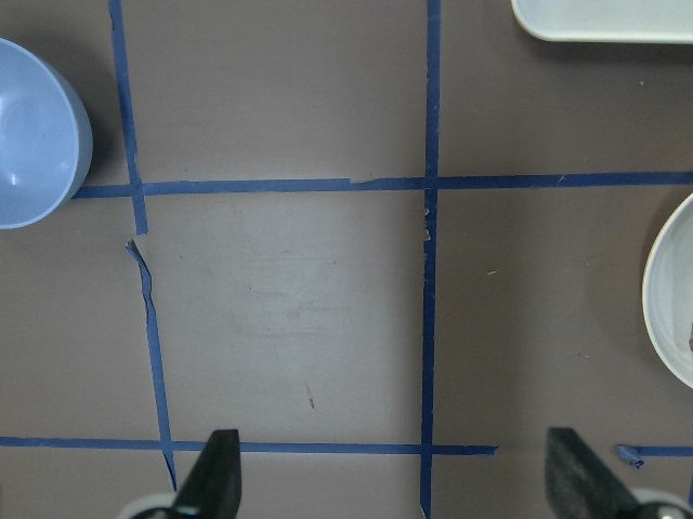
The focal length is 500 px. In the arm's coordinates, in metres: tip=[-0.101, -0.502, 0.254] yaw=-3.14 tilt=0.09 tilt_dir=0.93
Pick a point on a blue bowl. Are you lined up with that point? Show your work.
Blue bowl: pixel (44, 121)
Going straight down, the gripper lands at: (383, 271)
Error right in the picture ≈ -0.267 m
Error up in the picture ≈ 0.126 m
Picture right, in the arm's axes = (cos(yaw), sin(yaw)) = (cos(-3.14), sin(-3.14)) = (-1.000, -0.002)
Picture up, in the arm's axes = (-sin(yaw), cos(yaw)) = (0.002, -1.000)
Move = error right × picture right + error up × picture up = -0.267 × (-1.000, -0.002) + 0.126 × (0.002, -1.000) = (0.267, -0.125) m
Target = tip + move = (-0.101, -0.502) + (0.267, -0.125) = (0.166, -0.627) m
Length of the move = √(0.267² + (-0.125)²) = 0.295 m
Lined up (within 0.02 m)? 0.295 ≥ 0.02, so no
